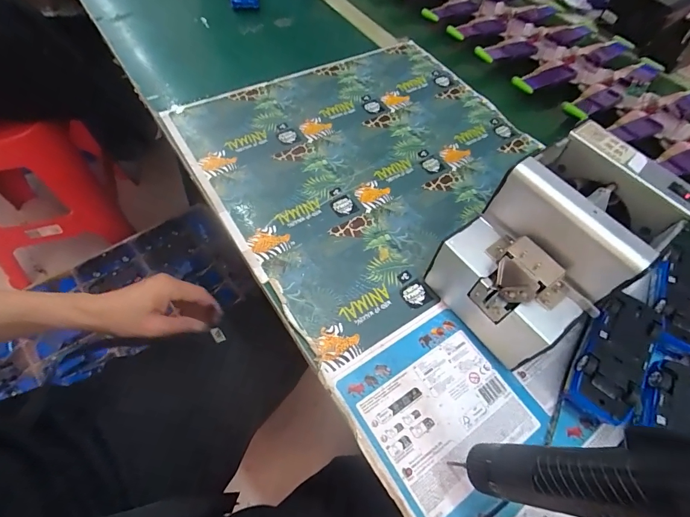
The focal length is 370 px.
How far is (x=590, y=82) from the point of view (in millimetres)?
604

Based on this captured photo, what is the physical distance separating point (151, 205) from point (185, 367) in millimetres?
1012

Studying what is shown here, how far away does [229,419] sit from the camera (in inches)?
25.28

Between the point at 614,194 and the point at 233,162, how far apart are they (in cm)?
42.4

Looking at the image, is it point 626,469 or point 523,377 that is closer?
point 626,469

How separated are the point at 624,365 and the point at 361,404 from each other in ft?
0.786

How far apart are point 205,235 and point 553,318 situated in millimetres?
955

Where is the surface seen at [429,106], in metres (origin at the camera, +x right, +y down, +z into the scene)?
(0.135, -0.243, 0.577)

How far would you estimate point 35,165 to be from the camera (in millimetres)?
890

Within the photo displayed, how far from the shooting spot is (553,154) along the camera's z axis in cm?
33.6

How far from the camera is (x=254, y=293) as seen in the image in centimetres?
96.1

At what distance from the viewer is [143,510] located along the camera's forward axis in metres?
0.390

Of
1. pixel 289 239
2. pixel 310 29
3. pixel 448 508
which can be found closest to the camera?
pixel 448 508

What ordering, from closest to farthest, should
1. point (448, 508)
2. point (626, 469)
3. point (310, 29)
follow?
point (626, 469)
point (448, 508)
point (310, 29)

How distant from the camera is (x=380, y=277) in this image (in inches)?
15.90

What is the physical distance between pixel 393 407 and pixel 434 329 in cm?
8.9

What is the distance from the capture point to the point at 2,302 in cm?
40.4

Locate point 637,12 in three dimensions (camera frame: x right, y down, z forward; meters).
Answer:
(0.591, -0.497, 0.712)

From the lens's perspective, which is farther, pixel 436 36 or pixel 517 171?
pixel 436 36

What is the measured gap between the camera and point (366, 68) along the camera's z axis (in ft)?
2.039

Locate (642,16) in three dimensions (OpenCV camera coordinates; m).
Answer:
(0.597, -0.486, 0.708)

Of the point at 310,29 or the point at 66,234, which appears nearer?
the point at 310,29

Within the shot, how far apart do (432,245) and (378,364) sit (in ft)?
0.519
